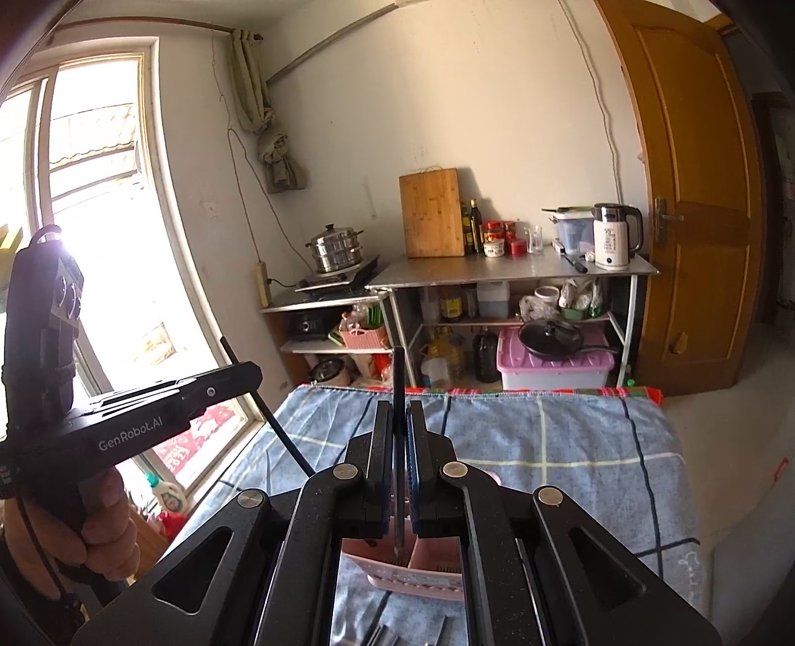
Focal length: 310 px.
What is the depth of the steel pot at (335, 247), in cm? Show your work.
Physical size ~ 23.3 cm
Edge pixels: (312, 254), (357, 239)
Apparent size = sqrt((357 - 312)**2 + (254 - 239)**2) = 47 px
Distance from the camera = focal length * physical size / apparent size = 310 * 23.3 / 47 = 153.7 cm
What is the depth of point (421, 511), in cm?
6.5
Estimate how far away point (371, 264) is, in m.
1.499
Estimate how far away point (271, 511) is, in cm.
6.3
